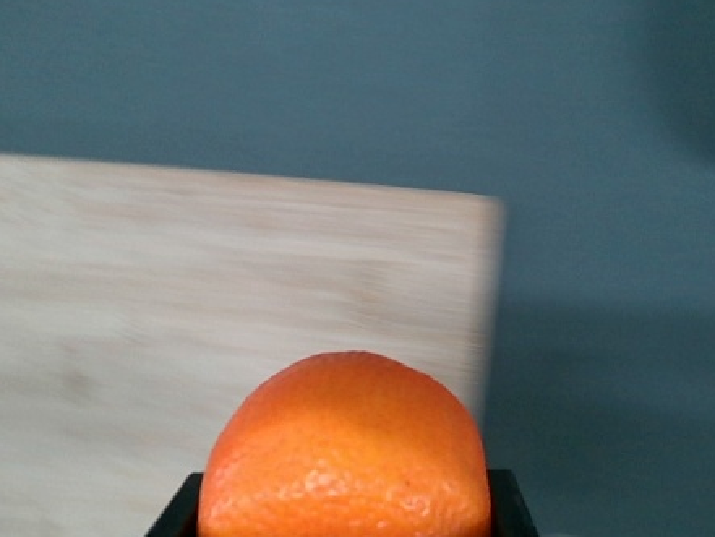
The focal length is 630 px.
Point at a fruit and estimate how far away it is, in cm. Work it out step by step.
Pixel: (342, 531)
Edges: (200, 511), (488, 511)
Size in pixels = 488 - 200 = 288 px
Real size ≈ 5.9 cm
Depth = focal length × real size / size in pixels = 630 × 5.9 / 288 = 12.9 cm
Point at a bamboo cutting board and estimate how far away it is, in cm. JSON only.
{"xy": [75, 317], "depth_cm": 32.6}
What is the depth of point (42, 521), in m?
0.361
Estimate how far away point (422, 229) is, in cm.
30.6
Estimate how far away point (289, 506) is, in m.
0.119
